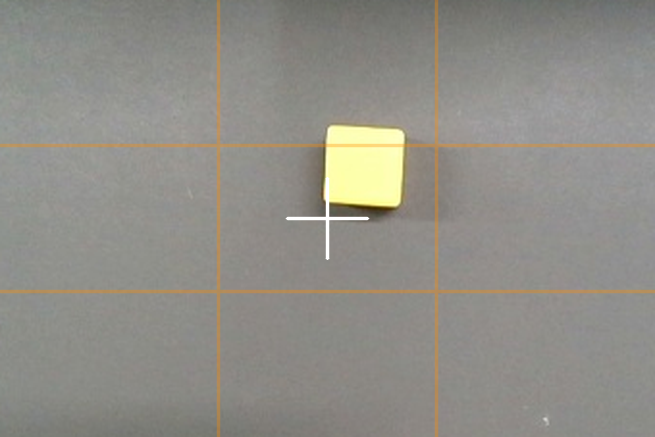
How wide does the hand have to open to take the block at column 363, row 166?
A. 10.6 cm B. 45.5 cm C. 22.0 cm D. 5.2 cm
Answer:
D. 5.2 cm
